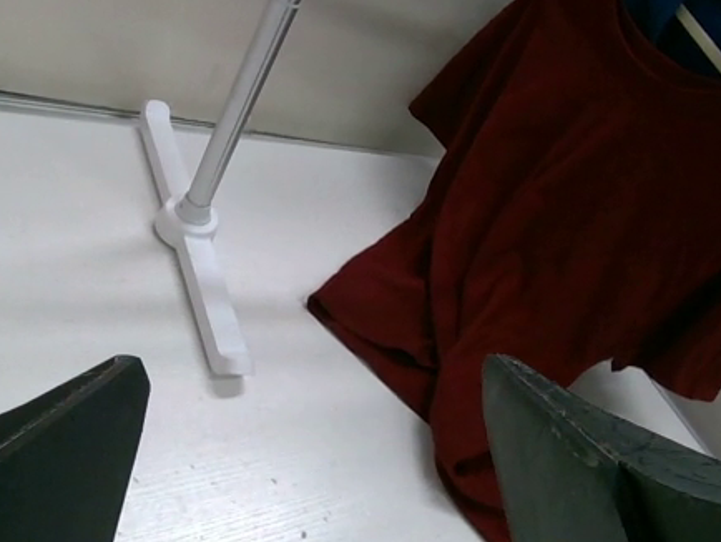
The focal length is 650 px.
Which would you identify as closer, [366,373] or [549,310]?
[366,373]

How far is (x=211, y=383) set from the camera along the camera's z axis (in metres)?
0.54

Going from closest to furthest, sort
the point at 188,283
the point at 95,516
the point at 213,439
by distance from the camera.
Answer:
the point at 95,516, the point at 213,439, the point at 188,283

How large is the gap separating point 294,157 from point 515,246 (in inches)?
11.92

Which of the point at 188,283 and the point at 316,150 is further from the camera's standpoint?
the point at 316,150

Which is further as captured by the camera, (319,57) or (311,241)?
(319,57)

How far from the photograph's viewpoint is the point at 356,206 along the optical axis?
0.82 m

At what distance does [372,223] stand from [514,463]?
0.70 m

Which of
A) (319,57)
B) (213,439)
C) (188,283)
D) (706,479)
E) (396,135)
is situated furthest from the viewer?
(396,135)

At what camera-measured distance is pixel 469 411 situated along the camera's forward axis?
60.3cm

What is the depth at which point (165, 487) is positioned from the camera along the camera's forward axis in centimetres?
45.8

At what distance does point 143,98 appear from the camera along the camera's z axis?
760 mm

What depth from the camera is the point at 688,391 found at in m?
0.66

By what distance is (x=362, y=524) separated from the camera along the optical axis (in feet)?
1.69

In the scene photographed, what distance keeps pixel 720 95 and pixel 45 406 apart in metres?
0.69

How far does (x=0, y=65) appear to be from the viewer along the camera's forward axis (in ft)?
2.15

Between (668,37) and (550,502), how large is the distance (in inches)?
29.35

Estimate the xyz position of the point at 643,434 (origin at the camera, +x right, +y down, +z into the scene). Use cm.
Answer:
(4.2, 2.4, 9.6)

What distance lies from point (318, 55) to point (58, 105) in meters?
0.32

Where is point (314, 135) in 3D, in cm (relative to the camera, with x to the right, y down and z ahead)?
(-6.6, -19.2, 92.9)

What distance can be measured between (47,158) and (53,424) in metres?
0.60

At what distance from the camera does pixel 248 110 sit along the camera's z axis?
0.55m

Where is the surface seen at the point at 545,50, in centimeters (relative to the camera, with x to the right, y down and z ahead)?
(21.2, -25.2, 76.2)
